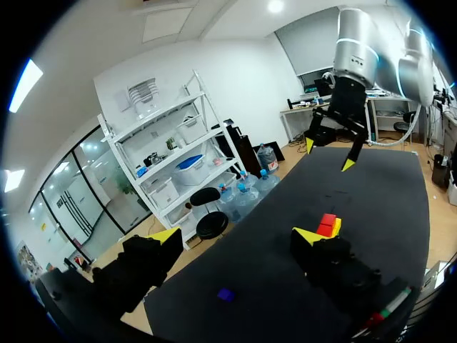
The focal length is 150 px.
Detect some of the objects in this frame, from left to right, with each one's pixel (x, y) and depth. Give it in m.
white metal shelf: [138, 126]; 1.155 m
white metal shelf: [155, 168]; 1.299 m
white plastic storage bin: [163, 193]; 1.379 m
white metal shelf: [186, 192]; 1.502 m
white plastic storage bin: [188, 223]; 1.539 m
white plastic storage bin: [192, 129]; 1.460 m
white plastic storage bin: [193, 175]; 1.498 m
black office chair: [213, 224]; 1.263 m
large blue water bottle: [226, 204]; 1.517 m
large blue water bottle: [247, 199]; 1.375 m
large blue water bottle: [266, 183]; 1.451 m
yellow block: [309, 142]; 0.306 m
red block: [326, 231]; 0.250 m
red block: [328, 219]; 0.270 m

